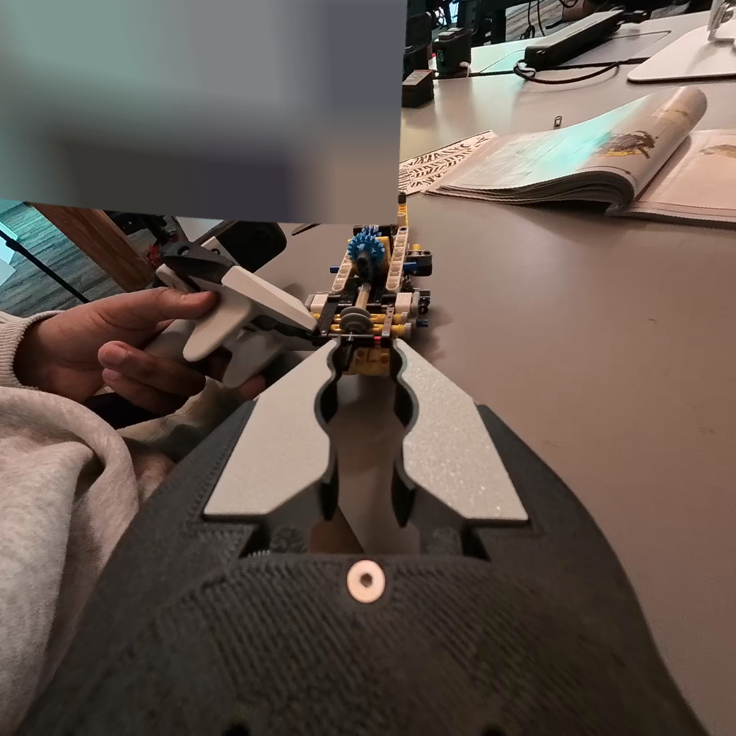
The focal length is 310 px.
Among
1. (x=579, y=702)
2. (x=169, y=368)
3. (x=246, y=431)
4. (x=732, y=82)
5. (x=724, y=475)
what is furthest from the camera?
(x=732, y=82)

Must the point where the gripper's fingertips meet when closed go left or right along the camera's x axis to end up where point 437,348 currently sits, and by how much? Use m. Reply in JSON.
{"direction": "right", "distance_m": 0.046}

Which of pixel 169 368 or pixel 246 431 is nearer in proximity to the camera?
pixel 246 431

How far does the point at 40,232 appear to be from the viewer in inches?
153.32

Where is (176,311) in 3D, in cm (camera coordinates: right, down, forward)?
(-11.0, -3.3, 17.8)

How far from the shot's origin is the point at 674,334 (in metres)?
0.162

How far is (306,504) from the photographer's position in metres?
0.068

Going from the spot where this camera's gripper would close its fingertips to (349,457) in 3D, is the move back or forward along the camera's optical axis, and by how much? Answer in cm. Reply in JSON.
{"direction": "forward", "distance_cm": 2.0}

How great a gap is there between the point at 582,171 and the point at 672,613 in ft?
0.865

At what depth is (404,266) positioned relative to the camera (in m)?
0.192

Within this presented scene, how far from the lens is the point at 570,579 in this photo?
0.177ft

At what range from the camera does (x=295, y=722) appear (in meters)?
0.037

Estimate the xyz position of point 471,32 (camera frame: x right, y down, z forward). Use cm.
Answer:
(19.0, -61.8, 56.9)

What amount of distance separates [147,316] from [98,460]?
0.273ft

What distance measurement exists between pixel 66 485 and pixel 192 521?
0.104 metres

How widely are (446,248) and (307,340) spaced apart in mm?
163

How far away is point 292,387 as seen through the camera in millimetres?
99

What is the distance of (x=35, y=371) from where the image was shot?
0.185m

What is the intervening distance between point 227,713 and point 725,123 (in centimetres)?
46.1

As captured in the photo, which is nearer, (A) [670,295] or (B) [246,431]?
(B) [246,431]

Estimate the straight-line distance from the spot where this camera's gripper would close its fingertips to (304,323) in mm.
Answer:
33

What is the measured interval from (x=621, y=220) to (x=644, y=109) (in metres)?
0.107

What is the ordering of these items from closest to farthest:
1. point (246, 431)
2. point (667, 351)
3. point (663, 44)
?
point (246, 431), point (667, 351), point (663, 44)

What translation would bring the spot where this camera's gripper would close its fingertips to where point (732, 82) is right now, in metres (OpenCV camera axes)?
(0.347, -0.257, 0.142)

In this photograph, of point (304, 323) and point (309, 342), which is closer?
point (304, 323)

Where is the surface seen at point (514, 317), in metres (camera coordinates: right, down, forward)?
(0.095, -0.032, 0.199)

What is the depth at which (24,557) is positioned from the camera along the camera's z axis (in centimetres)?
9.0
